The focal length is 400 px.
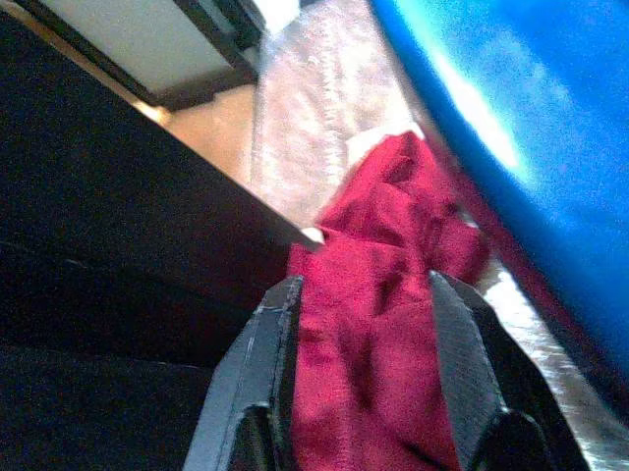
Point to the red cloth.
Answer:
(387,324)

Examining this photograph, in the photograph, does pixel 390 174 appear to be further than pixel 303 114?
No

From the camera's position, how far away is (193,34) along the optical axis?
830 millimetres

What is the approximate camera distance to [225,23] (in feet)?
2.755

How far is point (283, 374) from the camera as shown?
7.4 centimetres

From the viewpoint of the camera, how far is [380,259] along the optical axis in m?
0.263

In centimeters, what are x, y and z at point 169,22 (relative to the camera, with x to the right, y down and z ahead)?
(-29.7, -43.6, 80.5)

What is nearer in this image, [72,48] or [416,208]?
[416,208]

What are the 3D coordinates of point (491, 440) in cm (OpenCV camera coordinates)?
(3.0, 3.4, 6.8)

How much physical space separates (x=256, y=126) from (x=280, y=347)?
80.6 centimetres

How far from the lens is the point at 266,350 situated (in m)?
0.076

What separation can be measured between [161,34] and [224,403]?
944 millimetres

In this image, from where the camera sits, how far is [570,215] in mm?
66

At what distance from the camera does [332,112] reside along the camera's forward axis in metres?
0.732

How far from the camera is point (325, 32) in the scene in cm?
83.8

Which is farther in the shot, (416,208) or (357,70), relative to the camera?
(357,70)

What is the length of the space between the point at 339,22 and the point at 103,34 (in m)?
0.501
